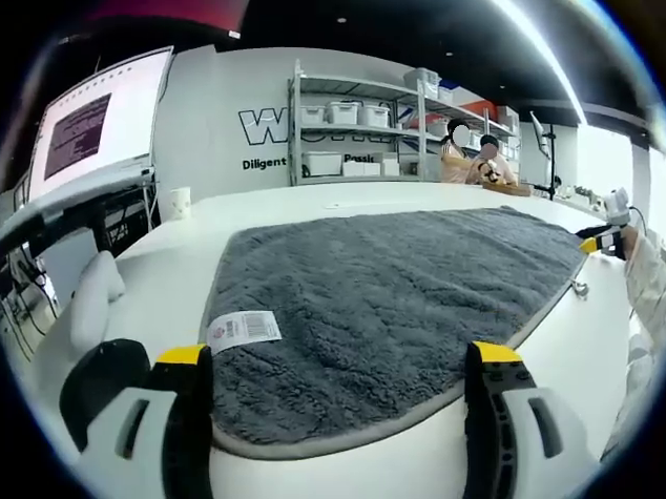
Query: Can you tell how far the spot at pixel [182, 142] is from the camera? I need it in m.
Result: 1.96
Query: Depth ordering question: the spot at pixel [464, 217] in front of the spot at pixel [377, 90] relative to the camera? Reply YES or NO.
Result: YES
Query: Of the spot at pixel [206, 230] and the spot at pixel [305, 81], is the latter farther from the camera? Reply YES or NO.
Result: YES
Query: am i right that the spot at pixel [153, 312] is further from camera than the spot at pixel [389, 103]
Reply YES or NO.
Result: NO
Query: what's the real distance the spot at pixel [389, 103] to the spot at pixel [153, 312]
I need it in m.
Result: 3.47
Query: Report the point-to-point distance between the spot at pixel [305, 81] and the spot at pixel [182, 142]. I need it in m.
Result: 1.58
